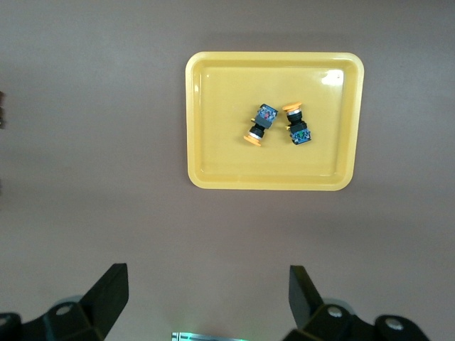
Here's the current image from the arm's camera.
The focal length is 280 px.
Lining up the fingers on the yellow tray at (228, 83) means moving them 1.3 centimeters right and 18.9 centimeters up.
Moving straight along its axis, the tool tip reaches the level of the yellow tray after 40.8 centimeters.
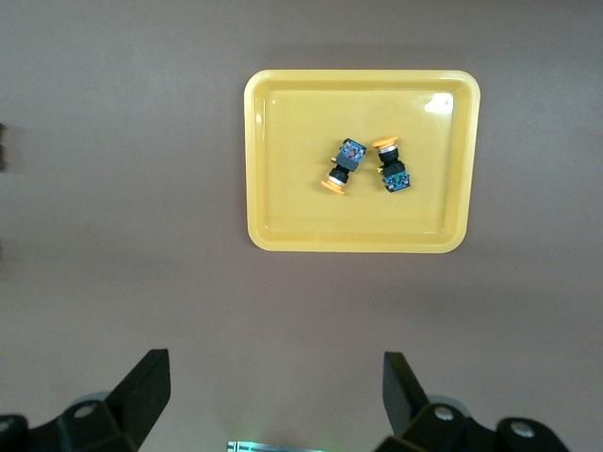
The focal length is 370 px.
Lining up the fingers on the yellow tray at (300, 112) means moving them 0.9 centimeters right and 18.7 centimeters up.
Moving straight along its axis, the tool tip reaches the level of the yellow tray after 40.9 centimeters.
